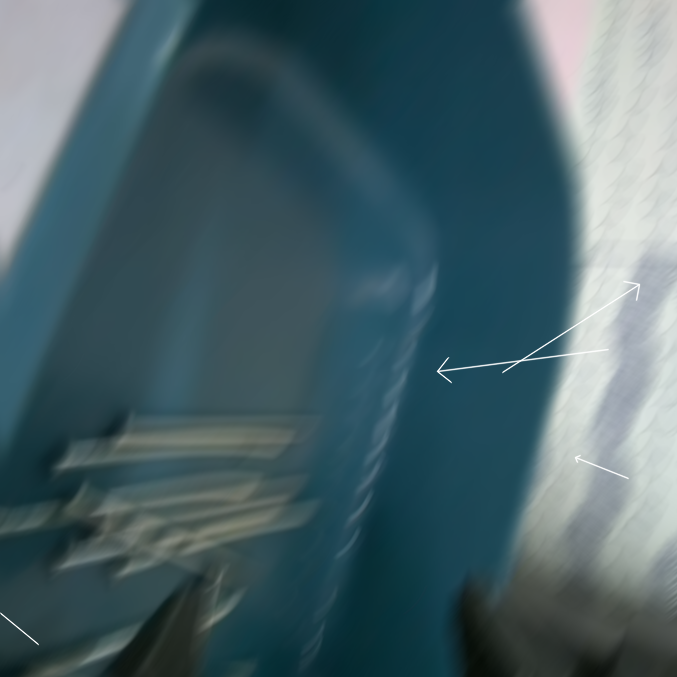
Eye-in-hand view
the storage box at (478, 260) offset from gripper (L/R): right by 6.2 cm
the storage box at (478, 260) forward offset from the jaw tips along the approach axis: 11.1 cm
